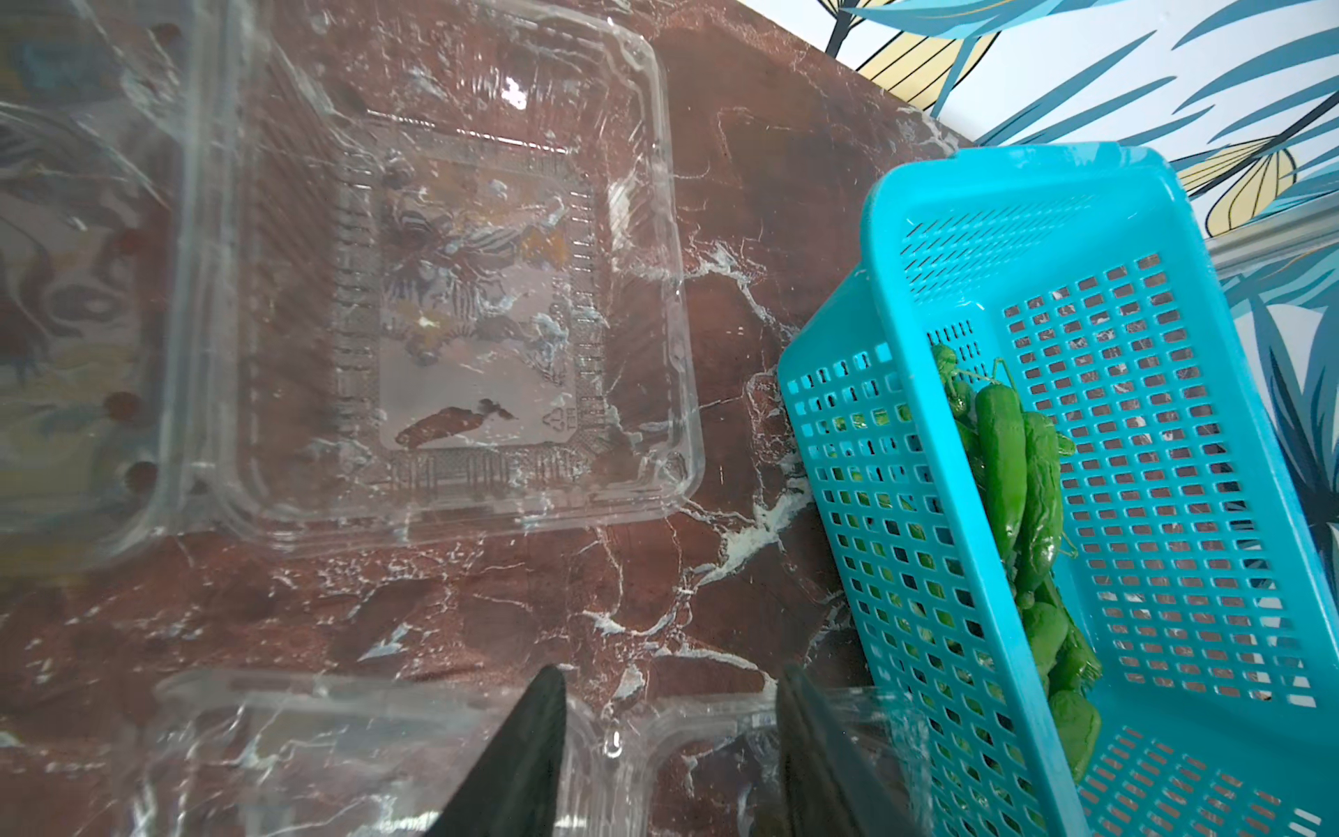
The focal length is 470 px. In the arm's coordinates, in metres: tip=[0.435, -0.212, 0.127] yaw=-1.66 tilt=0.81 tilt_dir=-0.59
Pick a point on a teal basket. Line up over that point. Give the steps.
Teal basket: at (1039, 259)
Where the gripper would land: (547, 607)
Gap right in the picture ≈ 0.292 m
Gap up in the picture ≈ 0.186 m
Picture right, in the arm's axes = (cos(yaw), sin(yaw)) = (cos(-1.66), sin(-1.66)) = (-0.089, -0.996)
Picture up, in the arm's axes = (-sin(yaw), cos(yaw)) = (0.996, -0.089)
Move = gap right · picture right + gap up · picture up = 0.292 · (-0.089, -0.996) + 0.186 · (0.996, -0.089) = (0.159, -0.307) m
Target = tip + move = (0.435, -0.212) + (0.159, -0.307) = (0.594, -0.519) m
Length of the move = √(0.159² + (-0.307)²) = 0.346 m
Lined up before the move (within 0.02 m)? 0.346 ≥ 0.02, so no
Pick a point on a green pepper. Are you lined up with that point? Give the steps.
Green pepper: at (997, 399)
Where the gripper would land: (547, 607)
Gap right in the picture ≈ 0.235 m
Gap up in the picture ≈ 0.094 m
Picture right, in the arm's axes = (cos(yaw), sin(yaw)) = (cos(-1.66), sin(-1.66)) = (-0.089, -0.996)
Picture up, in the arm's axes = (-sin(yaw), cos(yaw)) = (0.996, -0.089)
Move = gap right · picture right + gap up · picture up = 0.235 · (-0.089, -0.996) + 0.094 · (0.996, -0.089) = (0.073, -0.242) m
Target = tip + move = (0.435, -0.212) + (0.073, -0.242) = (0.508, -0.454) m
Length of the move = √(0.073² + (-0.242)²) = 0.253 m
Lined up (within 0.02 m)? 0.253 ≥ 0.02, so no
